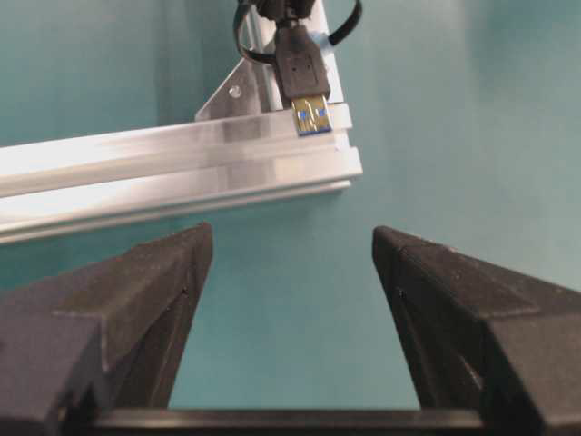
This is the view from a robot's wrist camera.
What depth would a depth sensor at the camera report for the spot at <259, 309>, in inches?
Approx. 9.4 in.
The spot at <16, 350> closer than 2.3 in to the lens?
Nope.
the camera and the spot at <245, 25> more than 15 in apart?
Nope.
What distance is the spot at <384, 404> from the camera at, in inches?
Approx. 9.3 in.
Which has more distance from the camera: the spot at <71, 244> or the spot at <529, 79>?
The spot at <529, 79>.
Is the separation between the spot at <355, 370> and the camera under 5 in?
Nope.
